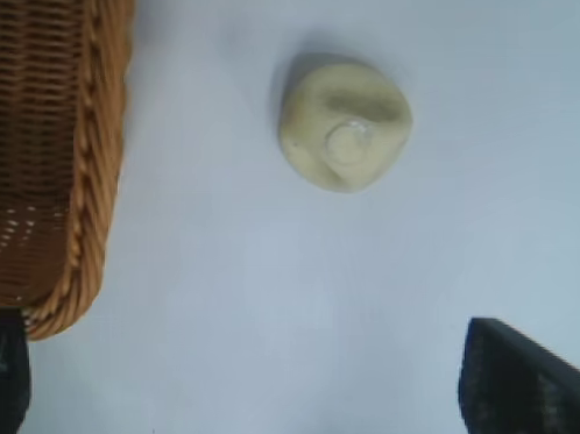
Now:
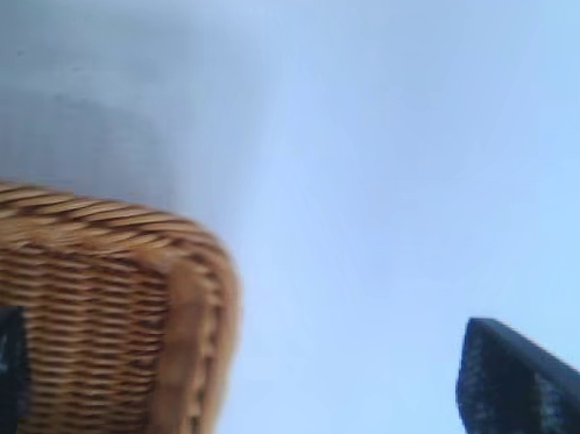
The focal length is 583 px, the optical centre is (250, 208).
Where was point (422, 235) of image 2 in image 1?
out of view
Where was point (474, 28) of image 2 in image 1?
out of view
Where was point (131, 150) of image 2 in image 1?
out of view
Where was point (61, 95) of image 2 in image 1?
out of view
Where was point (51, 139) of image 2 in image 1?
out of view
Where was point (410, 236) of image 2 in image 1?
out of view
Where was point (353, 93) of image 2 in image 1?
out of view
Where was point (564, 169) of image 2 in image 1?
out of view
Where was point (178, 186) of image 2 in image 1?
out of view
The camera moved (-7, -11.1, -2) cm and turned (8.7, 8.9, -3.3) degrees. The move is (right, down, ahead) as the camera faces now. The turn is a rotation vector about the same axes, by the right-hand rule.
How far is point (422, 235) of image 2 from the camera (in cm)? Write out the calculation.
Match in image 1: out of view, so can't triangulate
Estimated depth: about 32.0 cm
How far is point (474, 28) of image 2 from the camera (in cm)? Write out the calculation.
Match in image 1: out of view, so can't triangulate
Estimated depth: about 32.2 cm
